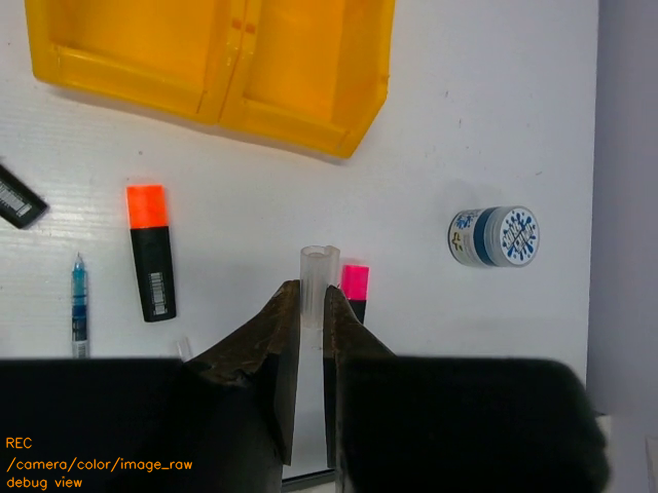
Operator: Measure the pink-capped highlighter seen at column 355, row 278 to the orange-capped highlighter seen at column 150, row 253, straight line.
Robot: 0.181 m
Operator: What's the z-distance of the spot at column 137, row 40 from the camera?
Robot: 0.310 m
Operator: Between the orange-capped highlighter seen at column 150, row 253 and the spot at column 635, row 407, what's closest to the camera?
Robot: the orange-capped highlighter seen at column 150, row 253
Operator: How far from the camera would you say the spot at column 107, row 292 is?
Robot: 0.302 m
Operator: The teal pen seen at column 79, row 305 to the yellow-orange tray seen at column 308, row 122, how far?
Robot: 0.223 m
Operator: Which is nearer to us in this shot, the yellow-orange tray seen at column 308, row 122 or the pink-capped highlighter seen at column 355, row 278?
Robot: the yellow-orange tray
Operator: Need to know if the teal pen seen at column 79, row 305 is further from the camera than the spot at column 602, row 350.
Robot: no
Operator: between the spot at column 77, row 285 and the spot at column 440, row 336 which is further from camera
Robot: the spot at column 440, row 336
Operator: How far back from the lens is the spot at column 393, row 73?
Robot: 0.424 m
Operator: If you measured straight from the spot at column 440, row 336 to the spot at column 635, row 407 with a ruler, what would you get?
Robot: 0.347 m
